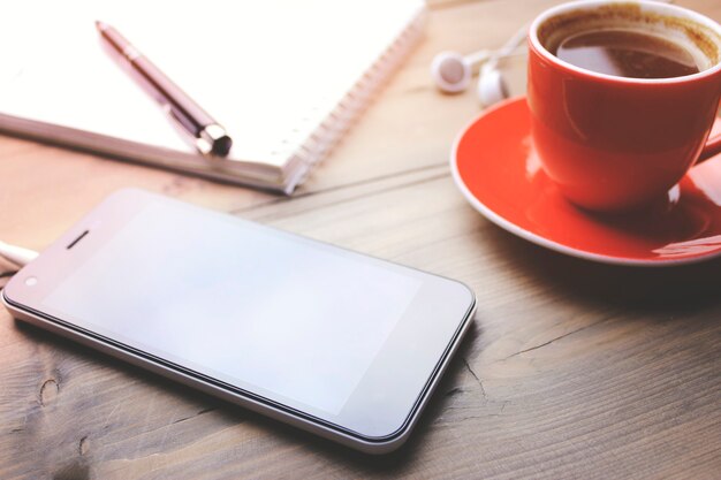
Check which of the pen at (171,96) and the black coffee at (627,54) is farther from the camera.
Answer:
the pen
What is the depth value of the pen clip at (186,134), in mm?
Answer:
around 475 millimeters
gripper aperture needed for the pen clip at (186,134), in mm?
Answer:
around 4 millimeters
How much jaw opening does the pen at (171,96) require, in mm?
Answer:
around 12 millimeters
